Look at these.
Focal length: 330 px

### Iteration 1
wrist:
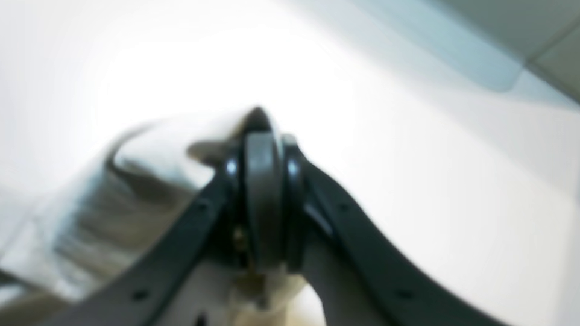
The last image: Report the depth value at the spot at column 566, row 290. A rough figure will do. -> approximately 31 centimeters

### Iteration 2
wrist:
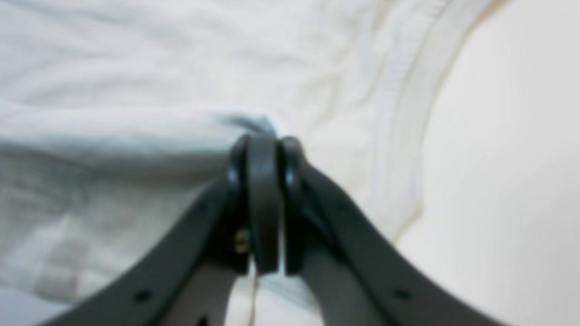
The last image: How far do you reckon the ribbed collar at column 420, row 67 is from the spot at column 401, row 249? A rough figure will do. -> approximately 11 centimeters

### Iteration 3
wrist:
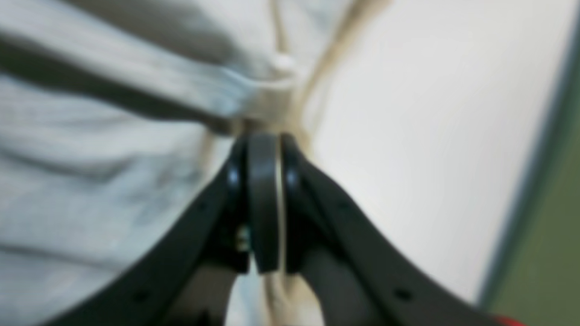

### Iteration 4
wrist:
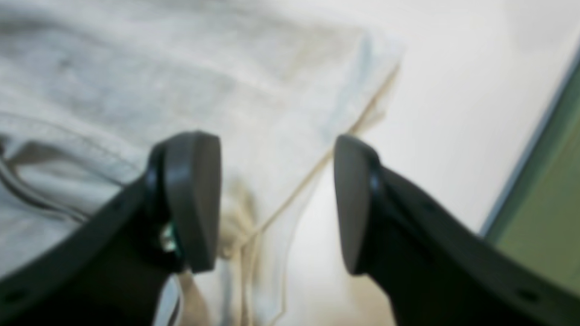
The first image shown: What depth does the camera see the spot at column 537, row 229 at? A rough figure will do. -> approximately 33 centimeters
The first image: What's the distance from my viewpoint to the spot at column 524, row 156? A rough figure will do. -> approximately 36 centimeters
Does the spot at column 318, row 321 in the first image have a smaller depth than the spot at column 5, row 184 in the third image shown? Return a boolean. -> false
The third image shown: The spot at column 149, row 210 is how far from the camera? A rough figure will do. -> approximately 13 centimeters
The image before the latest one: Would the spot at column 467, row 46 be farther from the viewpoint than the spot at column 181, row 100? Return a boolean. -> true
